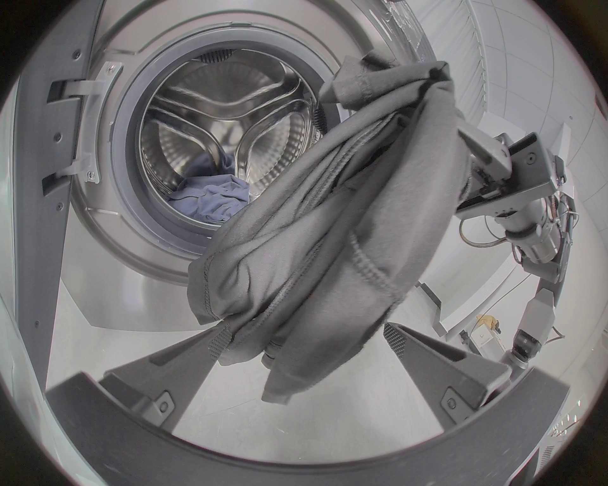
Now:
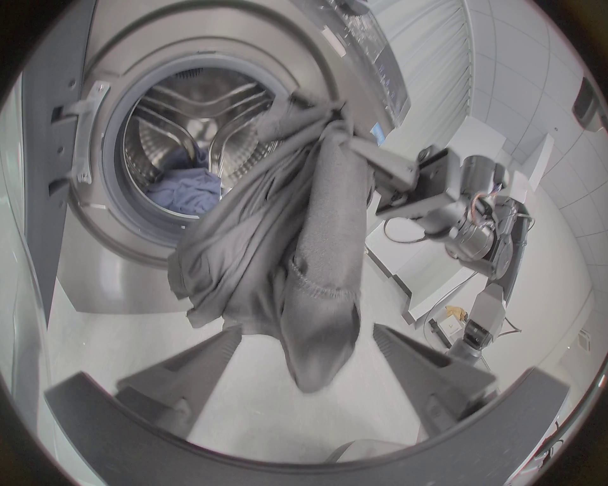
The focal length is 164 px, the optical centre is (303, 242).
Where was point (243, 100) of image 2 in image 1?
[268, 100]
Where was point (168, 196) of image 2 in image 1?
[192, 204]
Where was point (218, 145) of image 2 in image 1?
[244, 150]
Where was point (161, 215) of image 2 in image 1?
[184, 224]
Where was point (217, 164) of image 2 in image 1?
[243, 171]
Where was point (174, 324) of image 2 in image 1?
hidden
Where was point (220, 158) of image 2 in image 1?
[247, 164]
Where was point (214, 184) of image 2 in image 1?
[242, 191]
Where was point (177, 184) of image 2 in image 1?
[202, 191]
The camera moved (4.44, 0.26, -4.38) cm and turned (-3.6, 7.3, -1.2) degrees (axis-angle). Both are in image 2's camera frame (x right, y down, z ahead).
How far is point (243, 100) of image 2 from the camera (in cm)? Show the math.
Same point in image 1: (268, 100)
Lens distortion: too large to triangulate
Depth by eye ~ 35.2 cm
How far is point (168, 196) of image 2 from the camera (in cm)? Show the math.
Same point in image 1: (192, 204)
Lens distortion: too large to triangulate
Depth by eye ~ 33.3 cm
